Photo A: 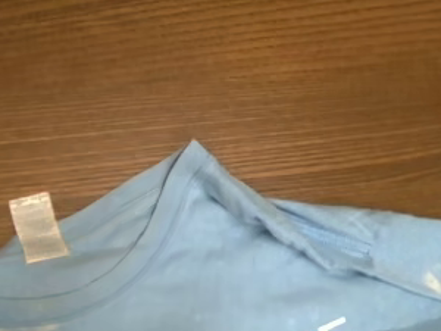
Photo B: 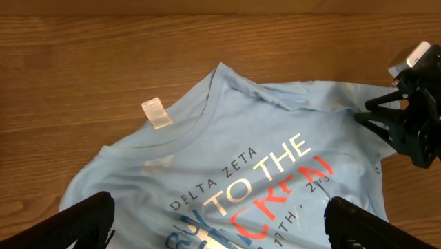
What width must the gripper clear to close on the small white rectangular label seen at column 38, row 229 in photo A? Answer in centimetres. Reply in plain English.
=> The small white rectangular label seen at column 38, row 229 in photo A measures 2.6cm across.
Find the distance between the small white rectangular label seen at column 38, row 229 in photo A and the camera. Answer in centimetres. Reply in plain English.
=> The estimated depth of the small white rectangular label seen at column 38, row 229 in photo A from the camera is 31.7cm.
